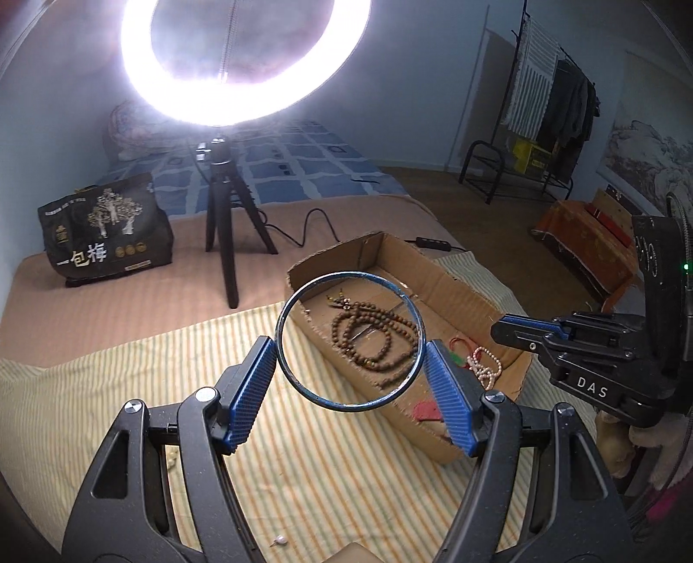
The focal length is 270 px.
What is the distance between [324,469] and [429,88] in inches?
79.71

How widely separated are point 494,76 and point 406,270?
88.05 inches

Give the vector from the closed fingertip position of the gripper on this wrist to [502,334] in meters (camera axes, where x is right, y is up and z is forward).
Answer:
(0.116, -0.011, 0.041)

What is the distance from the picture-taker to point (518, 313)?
1.237 ft

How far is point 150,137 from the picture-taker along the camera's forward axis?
0.702 metres

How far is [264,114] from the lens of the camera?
0.749ft

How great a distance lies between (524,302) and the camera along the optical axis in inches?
36.88

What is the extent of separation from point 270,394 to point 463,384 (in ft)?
0.696

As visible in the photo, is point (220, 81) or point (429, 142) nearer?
point (220, 81)

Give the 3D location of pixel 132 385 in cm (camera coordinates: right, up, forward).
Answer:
(-23.4, -12.2, 20.2)

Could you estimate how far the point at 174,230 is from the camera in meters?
0.411

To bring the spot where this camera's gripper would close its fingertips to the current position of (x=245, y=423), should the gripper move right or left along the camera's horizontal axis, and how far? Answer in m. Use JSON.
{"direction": "left", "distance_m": 0.034}

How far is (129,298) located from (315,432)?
31.2 cm

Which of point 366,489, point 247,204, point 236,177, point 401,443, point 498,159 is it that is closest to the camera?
point 366,489

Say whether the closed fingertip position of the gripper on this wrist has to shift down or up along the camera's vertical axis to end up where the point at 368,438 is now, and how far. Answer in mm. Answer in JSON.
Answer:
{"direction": "down", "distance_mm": 122}

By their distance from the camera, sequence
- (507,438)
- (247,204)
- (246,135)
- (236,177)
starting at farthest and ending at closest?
(246,135) → (247,204) → (236,177) → (507,438)

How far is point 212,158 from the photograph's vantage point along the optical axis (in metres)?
0.253

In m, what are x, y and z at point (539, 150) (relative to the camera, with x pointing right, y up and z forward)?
(1.551, 0.989, 1.564)

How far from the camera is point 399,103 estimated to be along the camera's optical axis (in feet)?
4.919

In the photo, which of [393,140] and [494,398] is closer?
[494,398]

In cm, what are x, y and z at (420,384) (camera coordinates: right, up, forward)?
(7.9, -11.9, 26.3)

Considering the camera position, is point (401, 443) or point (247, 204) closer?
point (401, 443)

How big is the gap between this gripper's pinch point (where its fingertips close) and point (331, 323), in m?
0.172

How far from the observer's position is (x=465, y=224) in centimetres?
134.0

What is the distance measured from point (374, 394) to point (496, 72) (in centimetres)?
244.2

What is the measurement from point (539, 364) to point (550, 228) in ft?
4.620

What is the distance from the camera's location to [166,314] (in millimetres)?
286
